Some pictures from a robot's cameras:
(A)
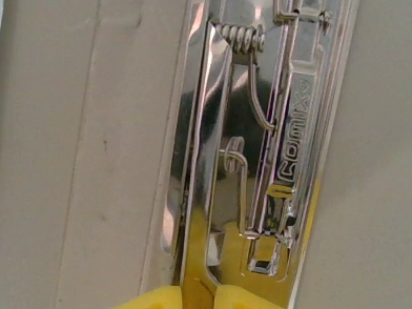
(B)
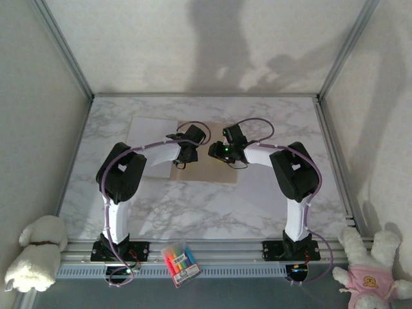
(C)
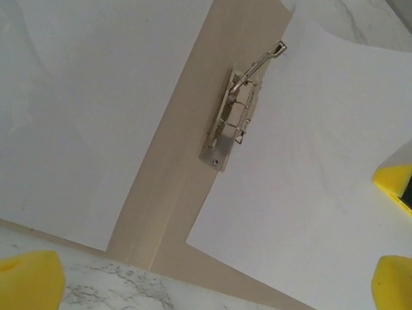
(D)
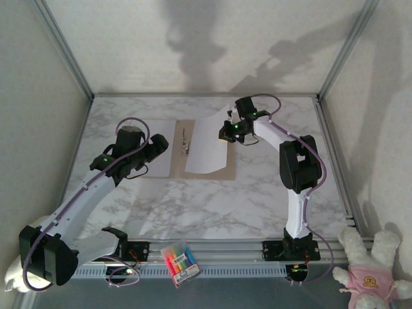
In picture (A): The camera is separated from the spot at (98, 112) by 10 cm.
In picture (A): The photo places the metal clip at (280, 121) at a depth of 9 cm.
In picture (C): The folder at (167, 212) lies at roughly 28 cm from the camera.
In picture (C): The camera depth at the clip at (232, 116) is 31 cm.
